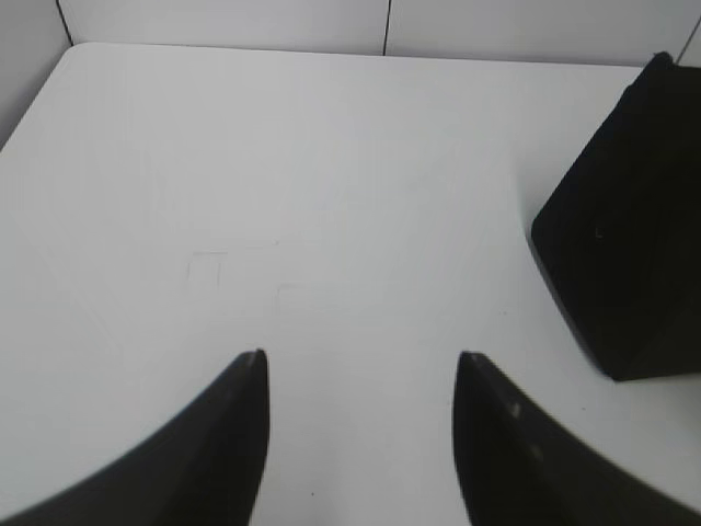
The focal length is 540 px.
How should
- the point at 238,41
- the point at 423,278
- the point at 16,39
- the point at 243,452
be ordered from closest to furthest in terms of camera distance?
1. the point at 243,452
2. the point at 423,278
3. the point at 16,39
4. the point at 238,41

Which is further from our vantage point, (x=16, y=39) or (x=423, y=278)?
(x=16, y=39)

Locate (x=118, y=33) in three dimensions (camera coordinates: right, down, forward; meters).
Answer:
(-0.267, -0.244, 0.628)

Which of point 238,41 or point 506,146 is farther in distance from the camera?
point 238,41

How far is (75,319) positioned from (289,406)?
0.558ft

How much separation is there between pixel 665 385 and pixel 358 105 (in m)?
0.39

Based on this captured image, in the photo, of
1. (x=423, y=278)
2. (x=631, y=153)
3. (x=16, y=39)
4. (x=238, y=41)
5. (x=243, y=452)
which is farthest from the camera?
(x=238, y=41)

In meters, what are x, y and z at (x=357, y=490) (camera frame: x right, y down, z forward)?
(0.004, 0.145, 0.322)

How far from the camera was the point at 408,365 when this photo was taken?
1.241 feet

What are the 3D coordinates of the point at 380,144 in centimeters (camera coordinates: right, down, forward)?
(3.1, -10.2, 54.4)

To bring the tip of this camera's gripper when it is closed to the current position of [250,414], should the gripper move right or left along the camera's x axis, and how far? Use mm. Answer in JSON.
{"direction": "left", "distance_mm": 21}

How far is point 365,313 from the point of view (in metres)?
0.41

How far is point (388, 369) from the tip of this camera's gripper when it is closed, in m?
0.26

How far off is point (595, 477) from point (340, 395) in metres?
0.30

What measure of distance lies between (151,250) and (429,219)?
235mm

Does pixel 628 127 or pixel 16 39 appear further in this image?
pixel 16 39

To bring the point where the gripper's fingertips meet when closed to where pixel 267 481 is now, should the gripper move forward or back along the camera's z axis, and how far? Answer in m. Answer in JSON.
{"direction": "forward", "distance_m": 0.202}

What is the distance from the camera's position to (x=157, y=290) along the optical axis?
410mm

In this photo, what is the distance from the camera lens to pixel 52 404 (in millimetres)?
348

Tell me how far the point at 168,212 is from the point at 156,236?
2.8 centimetres

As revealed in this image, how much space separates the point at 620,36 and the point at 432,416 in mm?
553

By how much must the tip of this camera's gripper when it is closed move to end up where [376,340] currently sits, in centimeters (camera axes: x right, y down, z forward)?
(1.6, 3.7, 27.0)

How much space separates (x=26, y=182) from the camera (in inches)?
18.94

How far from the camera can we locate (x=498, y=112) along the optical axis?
59.1cm

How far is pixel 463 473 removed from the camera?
0.11m

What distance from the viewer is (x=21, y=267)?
0.42 m

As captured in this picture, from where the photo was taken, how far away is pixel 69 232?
0.44 m
